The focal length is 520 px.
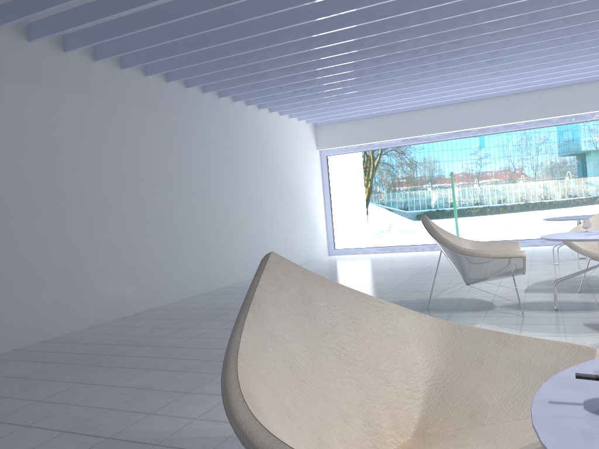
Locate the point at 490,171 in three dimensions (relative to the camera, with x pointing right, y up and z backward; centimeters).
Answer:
(372, 103, -1010)

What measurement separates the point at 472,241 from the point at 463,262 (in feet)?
2.42

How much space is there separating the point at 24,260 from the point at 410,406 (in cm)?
369

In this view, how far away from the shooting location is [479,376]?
138 cm

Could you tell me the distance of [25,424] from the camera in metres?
2.37

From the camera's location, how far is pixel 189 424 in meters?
2.22

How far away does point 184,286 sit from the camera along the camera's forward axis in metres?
5.90

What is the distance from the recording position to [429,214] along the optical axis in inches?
419

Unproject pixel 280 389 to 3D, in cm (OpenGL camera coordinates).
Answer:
(-4, -37, -116)

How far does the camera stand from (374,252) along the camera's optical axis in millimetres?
9482

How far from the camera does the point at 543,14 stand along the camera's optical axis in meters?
4.85

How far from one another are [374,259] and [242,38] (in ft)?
15.4

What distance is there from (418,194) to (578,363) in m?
9.66

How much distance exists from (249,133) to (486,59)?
3.28 meters

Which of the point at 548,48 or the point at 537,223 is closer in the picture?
the point at 548,48

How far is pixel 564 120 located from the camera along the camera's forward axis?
806cm

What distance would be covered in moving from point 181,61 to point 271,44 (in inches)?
41.0

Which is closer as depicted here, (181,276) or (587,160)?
(181,276)

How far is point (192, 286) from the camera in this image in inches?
237

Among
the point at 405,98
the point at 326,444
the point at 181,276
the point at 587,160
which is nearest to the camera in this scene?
the point at 326,444

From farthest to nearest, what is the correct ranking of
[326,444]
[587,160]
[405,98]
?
[587,160] → [405,98] → [326,444]

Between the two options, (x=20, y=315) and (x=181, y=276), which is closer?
(x=20, y=315)

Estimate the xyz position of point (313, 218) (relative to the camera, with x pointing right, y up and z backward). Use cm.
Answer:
(26, 11, -935)
